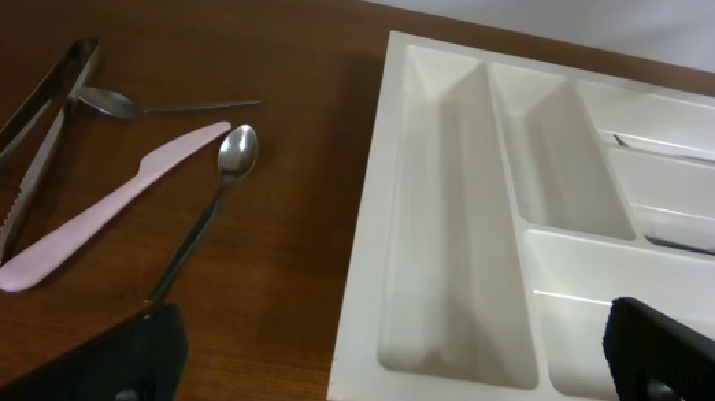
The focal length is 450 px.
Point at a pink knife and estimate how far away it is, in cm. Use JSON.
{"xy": [43, 256], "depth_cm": 23.9}
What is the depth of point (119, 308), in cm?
23.2
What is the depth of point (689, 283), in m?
0.279
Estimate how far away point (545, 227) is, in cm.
26.2
